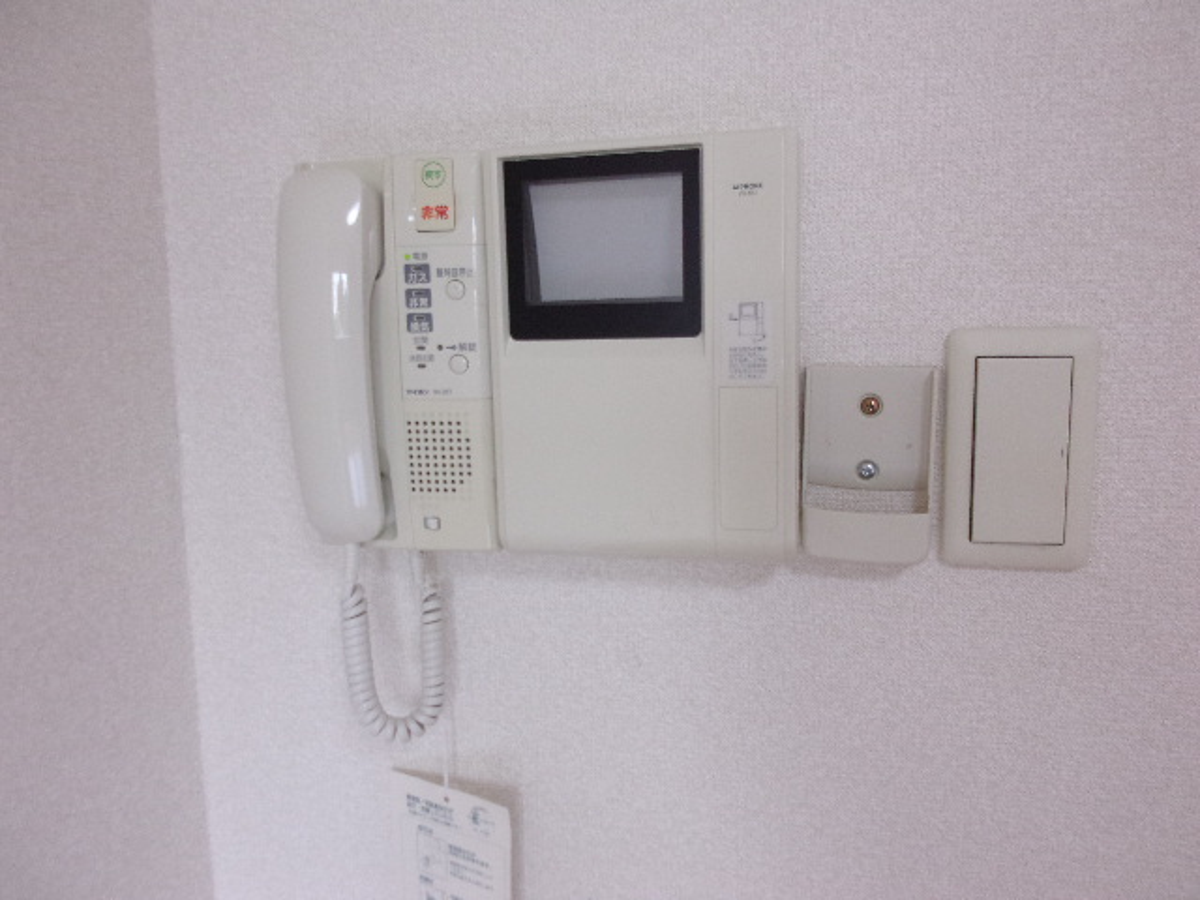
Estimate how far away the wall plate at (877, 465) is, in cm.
48.0
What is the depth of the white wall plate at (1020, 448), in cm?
46.9
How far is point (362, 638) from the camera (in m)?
0.520
